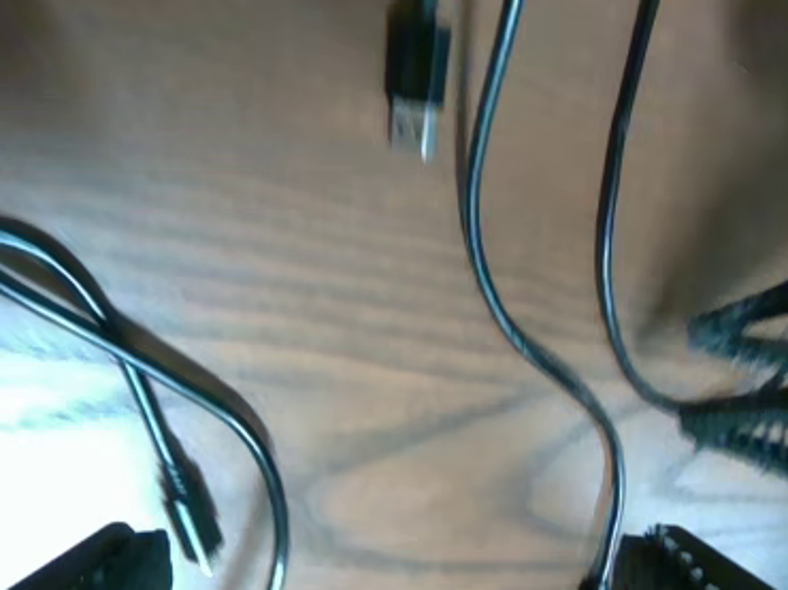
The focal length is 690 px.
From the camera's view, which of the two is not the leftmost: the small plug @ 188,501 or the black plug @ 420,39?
the black plug
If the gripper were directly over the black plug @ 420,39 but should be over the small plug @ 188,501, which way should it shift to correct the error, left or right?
left
